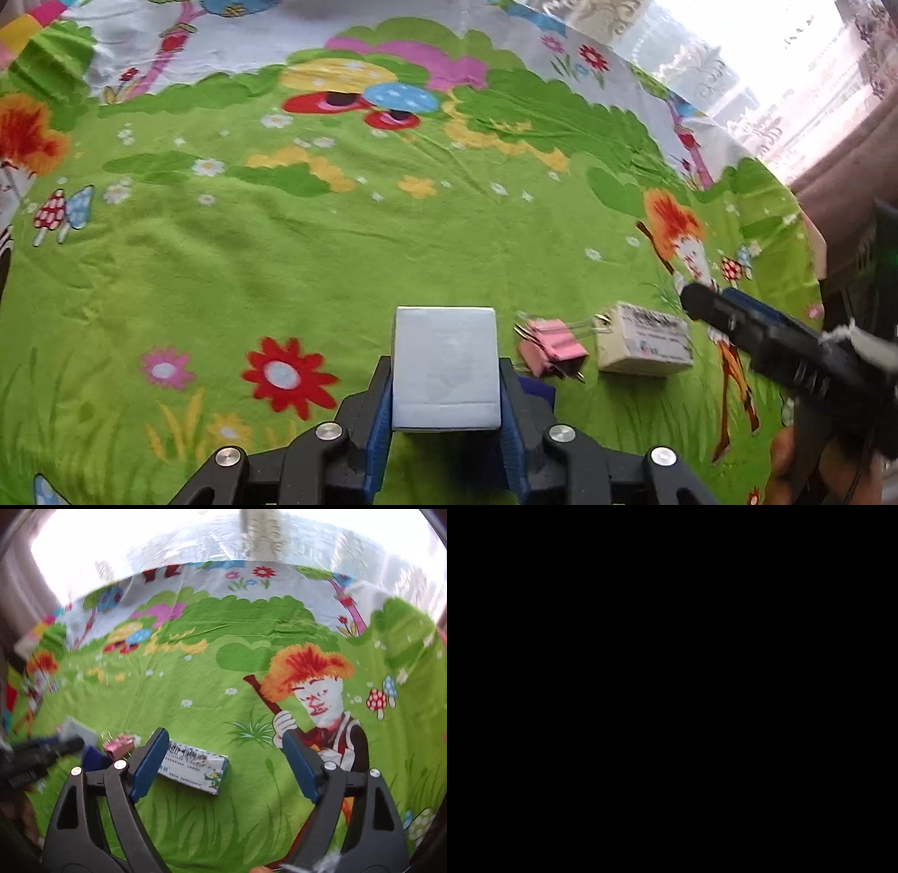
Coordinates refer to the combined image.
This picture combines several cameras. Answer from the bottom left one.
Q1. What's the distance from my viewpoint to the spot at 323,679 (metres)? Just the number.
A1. 0.180

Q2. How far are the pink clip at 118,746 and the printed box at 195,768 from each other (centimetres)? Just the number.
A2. 8.4

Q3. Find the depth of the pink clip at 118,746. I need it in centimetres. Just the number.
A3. 13.8

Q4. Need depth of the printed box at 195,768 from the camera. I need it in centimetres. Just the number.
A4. 12.3

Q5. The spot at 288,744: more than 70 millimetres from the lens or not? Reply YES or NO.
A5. YES

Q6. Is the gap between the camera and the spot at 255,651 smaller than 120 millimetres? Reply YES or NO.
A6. NO

